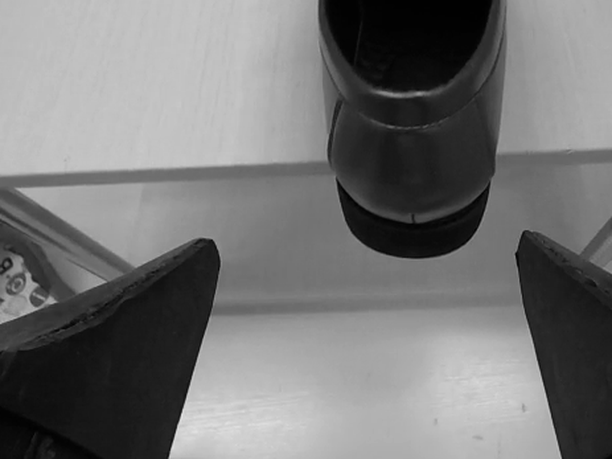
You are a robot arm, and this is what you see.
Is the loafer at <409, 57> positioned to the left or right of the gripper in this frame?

right

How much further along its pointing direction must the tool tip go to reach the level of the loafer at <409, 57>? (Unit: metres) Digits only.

0.142

